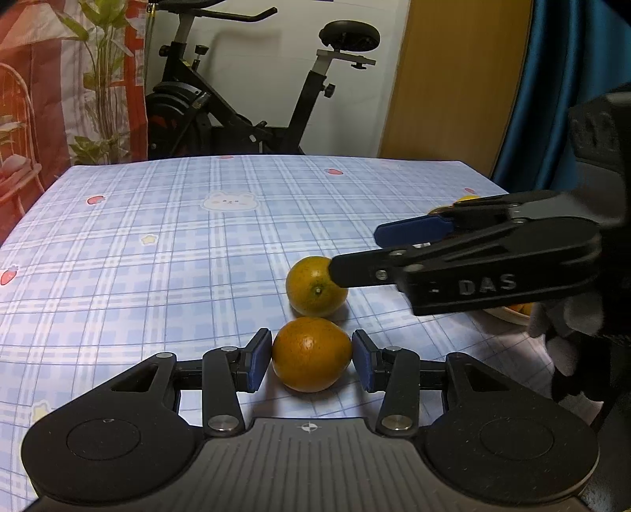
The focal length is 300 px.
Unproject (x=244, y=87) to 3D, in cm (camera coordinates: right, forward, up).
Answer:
(-29.2, 114.9, 80.3)

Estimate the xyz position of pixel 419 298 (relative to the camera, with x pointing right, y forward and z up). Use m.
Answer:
(0.043, 0.106, -0.014)

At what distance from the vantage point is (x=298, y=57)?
104.0cm

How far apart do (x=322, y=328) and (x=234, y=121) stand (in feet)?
2.878

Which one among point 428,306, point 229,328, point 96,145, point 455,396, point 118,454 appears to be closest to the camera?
point 118,454

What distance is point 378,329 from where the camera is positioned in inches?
8.10

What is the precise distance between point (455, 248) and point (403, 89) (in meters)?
0.639

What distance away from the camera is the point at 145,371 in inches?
3.00

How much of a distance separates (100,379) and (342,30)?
948 mm

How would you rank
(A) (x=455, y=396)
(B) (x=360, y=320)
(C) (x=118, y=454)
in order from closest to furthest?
(C) (x=118, y=454) → (A) (x=455, y=396) → (B) (x=360, y=320)

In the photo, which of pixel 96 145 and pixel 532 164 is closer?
pixel 532 164

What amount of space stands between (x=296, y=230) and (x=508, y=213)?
0.651ft

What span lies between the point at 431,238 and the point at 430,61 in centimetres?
60.5

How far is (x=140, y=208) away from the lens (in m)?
0.291

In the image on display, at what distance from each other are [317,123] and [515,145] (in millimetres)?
879

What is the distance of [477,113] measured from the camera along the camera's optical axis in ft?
1.857

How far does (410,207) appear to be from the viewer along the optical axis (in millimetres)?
373

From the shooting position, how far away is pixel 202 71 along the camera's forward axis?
1111 mm

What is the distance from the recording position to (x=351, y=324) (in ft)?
0.675

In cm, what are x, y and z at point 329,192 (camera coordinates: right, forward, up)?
(2.8, 37.2, 9.0)

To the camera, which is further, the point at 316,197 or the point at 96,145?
the point at 96,145

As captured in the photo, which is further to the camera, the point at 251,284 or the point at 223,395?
the point at 251,284

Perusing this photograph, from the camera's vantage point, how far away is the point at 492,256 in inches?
3.41
